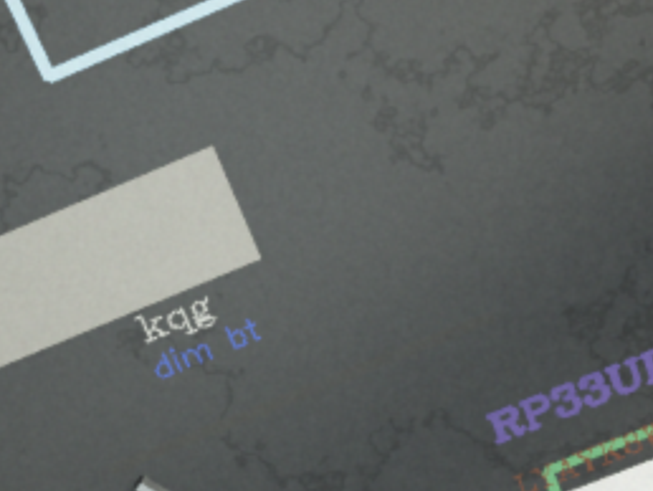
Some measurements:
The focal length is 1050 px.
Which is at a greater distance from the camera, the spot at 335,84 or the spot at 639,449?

The spot at 639,449

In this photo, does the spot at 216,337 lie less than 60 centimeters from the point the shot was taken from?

Yes

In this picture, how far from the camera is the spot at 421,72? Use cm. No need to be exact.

Roughly 29 centimeters

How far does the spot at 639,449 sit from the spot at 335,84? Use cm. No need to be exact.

Roughly 15 centimeters

